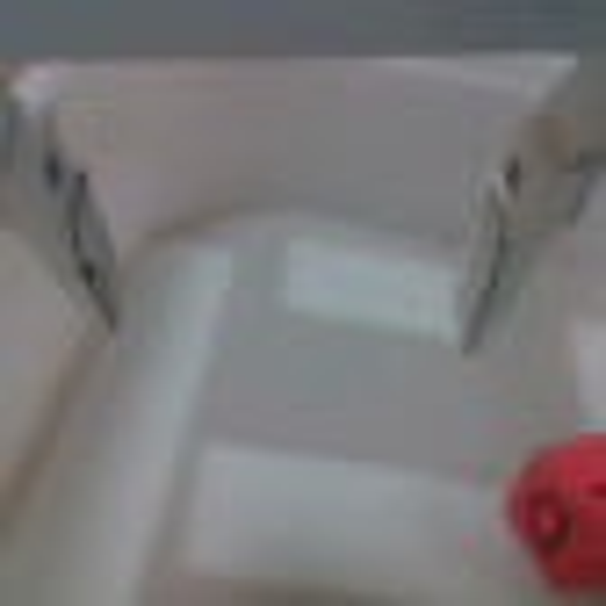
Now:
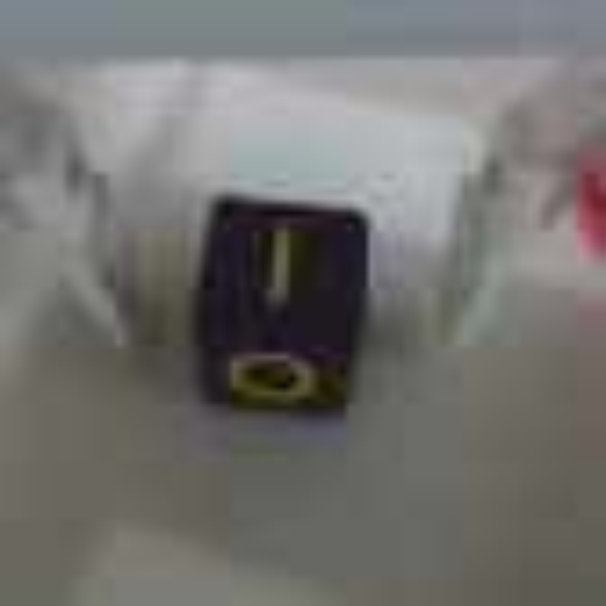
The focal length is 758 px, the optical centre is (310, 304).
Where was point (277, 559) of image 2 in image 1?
out of view
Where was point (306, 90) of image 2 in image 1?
[287, 454]
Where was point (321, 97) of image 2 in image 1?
[301, 459]
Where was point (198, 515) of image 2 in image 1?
out of view
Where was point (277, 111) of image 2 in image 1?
[267, 480]
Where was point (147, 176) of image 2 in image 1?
[166, 569]
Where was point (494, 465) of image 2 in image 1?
out of view
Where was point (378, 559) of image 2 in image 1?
out of view
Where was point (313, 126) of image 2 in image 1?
[300, 490]
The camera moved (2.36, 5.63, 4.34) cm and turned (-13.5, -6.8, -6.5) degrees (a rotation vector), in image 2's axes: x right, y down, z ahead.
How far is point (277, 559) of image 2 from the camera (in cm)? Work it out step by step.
Match in image 1: out of view, so can't triangulate
Depth ≈ 15.9 cm
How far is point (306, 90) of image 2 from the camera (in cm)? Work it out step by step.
Match in image 1: (287, 454)
Lens distortion: small
Without the rotation = (287, 454) rotated by (13.5, 6.8, 6.5) degrees = (370, 275)
Shift in y = 275 - 90 = 185 px
Pixels from centre = 275 - 304 = -29 px
Depth = (focal length * move down - pixels from centre * move ahead) / shift = (758 * 5.63 - (-29) * 4.34) / 185 = (4267.54 - (-125.86)) / 185 = 4393.4 / 185 = 23.7 cm
